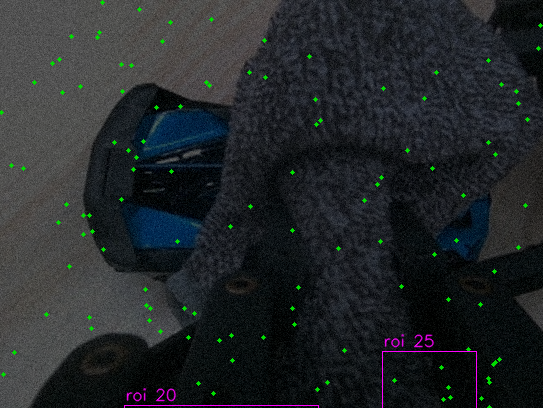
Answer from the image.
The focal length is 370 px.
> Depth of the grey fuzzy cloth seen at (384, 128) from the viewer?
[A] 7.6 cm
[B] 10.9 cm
[A] 7.6 cm
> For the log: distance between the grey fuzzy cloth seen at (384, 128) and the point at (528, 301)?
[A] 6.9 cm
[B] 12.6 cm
[B] 12.6 cm
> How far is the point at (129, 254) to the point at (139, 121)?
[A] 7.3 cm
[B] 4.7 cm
[B] 4.7 cm
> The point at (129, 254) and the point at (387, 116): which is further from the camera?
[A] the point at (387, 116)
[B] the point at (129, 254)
[B] the point at (129, 254)
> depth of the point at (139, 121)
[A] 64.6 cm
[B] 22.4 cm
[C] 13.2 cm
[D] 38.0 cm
[C] 13.2 cm
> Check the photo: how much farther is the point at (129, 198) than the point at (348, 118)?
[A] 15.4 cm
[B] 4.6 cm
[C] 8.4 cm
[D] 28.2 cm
[B] 4.6 cm
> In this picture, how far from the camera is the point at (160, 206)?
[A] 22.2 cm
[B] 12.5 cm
[B] 12.5 cm
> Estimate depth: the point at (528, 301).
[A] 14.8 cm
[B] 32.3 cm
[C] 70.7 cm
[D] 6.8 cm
[A] 14.8 cm
